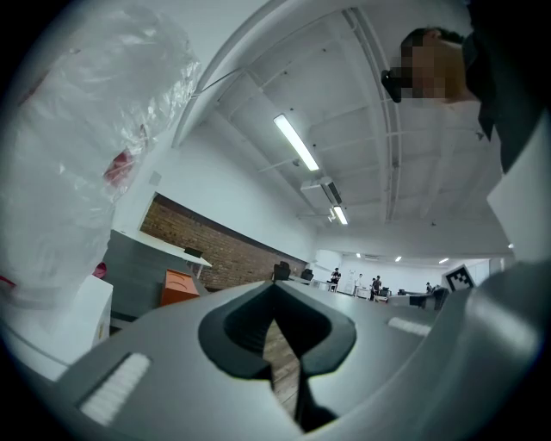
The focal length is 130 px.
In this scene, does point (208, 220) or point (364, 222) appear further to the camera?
point (364, 222)

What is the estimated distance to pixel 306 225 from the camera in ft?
14.963

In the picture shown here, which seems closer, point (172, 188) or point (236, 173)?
point (172, 188)

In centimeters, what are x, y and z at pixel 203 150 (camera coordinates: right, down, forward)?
(-125.2, -123.1, 203.1)

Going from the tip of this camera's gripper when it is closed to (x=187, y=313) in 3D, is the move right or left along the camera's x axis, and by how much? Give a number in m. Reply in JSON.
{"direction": "left", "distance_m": 0.050}

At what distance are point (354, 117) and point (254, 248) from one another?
3.237 meters

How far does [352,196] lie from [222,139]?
11.385 feet

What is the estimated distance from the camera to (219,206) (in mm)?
2314

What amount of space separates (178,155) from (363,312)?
251.4 cm

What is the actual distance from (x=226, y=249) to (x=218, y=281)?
67.5 centimetres

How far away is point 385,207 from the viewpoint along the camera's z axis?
9.702ft

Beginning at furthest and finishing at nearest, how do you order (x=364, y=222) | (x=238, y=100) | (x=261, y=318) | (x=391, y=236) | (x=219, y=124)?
(x=364, y=222), (x=391, y=236), (x=219, y=124), (x=238, y=100), (x=261, y=318)

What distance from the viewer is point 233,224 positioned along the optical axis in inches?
99.42

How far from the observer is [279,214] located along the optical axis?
350.7 centimetres

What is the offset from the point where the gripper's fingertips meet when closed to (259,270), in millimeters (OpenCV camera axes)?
(-355, 1271, 3049)

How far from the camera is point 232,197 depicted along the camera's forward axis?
2496mm

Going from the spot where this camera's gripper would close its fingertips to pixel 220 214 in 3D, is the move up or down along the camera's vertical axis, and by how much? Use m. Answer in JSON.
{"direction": "up", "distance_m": 0.123}

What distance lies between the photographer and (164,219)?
5.616 feet

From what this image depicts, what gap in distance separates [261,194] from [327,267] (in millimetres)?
4618

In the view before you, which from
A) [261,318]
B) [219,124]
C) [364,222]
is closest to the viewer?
[261,318]

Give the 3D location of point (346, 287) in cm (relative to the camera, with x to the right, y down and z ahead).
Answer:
(321.3, 301.8, 491.1)

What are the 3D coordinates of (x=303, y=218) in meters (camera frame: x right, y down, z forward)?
(0.986, -0.010, 4.197)

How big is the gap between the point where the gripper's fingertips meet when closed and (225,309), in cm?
6.1

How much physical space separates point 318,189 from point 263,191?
1.297 meters

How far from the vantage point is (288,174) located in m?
3.058

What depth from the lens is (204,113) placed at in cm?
158.2

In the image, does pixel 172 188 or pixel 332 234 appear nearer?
pixel 172 188
